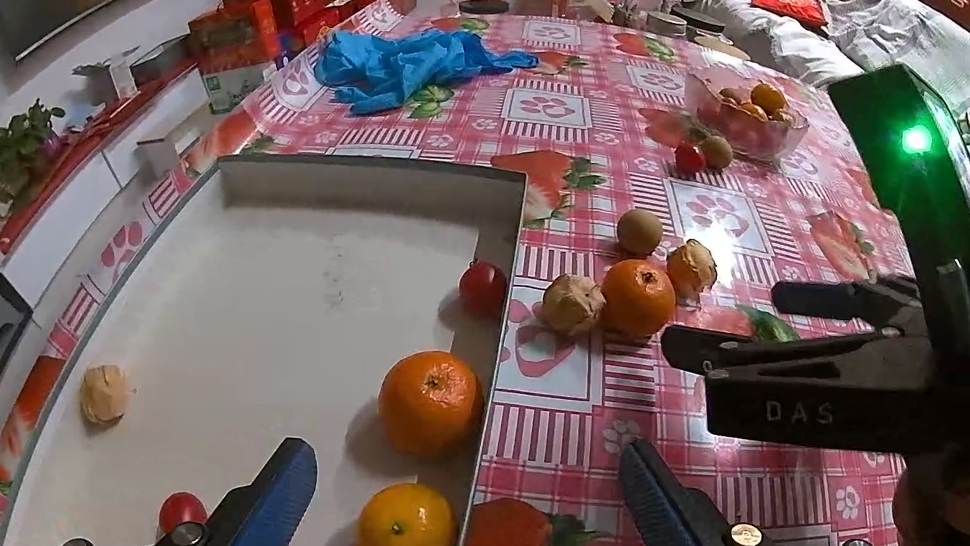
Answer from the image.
Prompt: If the tan fruit at column 639, row 229 and the tomato at column 483, row 284 swapped places, would the tan fruit at column 639, row 229 end up farther right in the picture?
Response: No

Prompt: With the camera looking straight north, which compass direction, west or east, leads from the tomato at column 483, row 284 toward the tan fruit at column 639, row 229?
Response: East

Prompt: Suppose a robot drags the white tray at column 268, row 307 a little to the left. Relative to the image, is that away from the centre or toward the centre?
Response: Away from the centre

